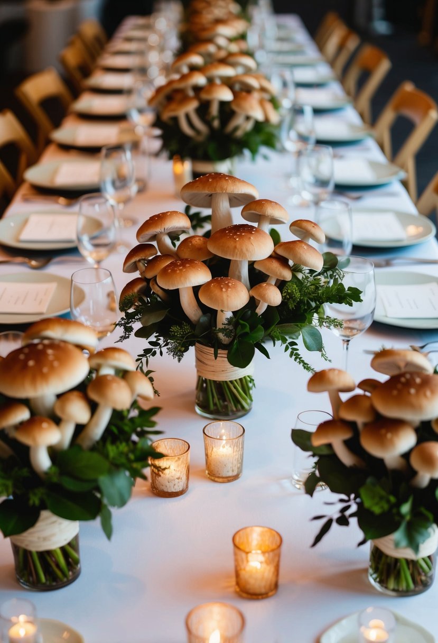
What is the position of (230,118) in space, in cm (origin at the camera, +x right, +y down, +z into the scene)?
(4, -63, 230)

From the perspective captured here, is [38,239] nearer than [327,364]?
No

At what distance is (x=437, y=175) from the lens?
103 inches

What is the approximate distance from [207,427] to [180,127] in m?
1.41

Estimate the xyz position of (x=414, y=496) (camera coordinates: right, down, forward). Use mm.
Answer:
(229, 205, 865)

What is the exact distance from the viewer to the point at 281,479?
3.88 feet

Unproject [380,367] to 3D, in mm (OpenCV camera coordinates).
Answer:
(208, 60, 952)

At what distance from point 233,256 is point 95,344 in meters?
0.31

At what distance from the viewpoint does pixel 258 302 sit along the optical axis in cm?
124

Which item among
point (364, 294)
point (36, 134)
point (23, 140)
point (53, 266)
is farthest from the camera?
point (36, 134)

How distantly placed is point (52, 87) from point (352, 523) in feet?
11.4

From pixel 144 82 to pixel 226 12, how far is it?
1.70 metres

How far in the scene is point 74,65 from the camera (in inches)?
190

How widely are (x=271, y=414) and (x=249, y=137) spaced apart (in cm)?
123

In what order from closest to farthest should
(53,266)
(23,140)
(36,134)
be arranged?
(53,266) → (23,140) → (36,134)

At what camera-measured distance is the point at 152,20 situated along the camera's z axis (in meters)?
6.05

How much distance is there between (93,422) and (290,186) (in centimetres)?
182

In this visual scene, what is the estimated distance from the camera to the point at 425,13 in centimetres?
1123

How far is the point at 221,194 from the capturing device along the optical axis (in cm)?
135

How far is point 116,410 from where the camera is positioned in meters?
0.91

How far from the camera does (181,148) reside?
2395 mm

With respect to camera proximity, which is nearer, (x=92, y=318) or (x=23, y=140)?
(x=92, y=318)

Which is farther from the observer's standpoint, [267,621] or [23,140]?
[23,140]
